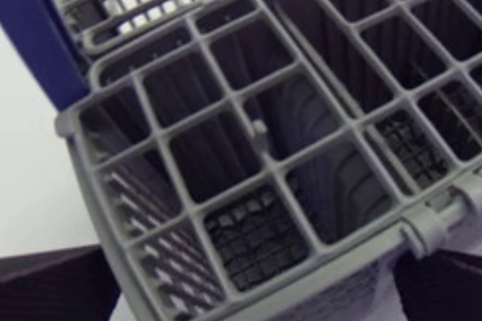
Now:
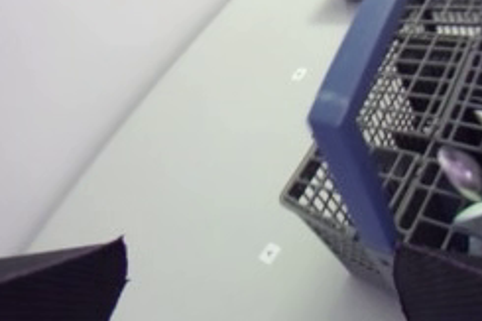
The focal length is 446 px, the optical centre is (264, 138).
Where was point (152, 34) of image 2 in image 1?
out of view
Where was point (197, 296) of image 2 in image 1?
[7, 114]
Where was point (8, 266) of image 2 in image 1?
on the gripper
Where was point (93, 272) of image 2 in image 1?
on the gripper
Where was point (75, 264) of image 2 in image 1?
on the gripper
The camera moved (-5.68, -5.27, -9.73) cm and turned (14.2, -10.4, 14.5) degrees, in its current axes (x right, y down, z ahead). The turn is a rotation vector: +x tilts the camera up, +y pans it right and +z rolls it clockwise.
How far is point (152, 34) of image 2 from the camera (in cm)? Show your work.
Same point in image 1: out of view, so can't triangulate
Depth ≈ 69.0 cm
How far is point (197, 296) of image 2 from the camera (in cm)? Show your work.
Same point in image 1: (7, 114)
Lens distortion: too large to triangulate
Depth ≈ 39.4 cm
